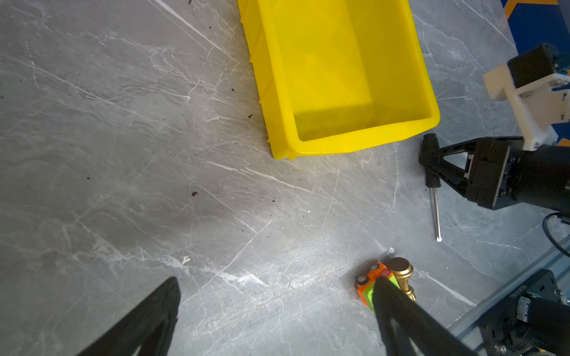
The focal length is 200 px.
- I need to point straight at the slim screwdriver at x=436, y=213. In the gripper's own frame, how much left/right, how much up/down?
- 22.8 cm right and 9.1 cm down
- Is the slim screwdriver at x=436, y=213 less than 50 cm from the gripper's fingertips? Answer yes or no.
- yes
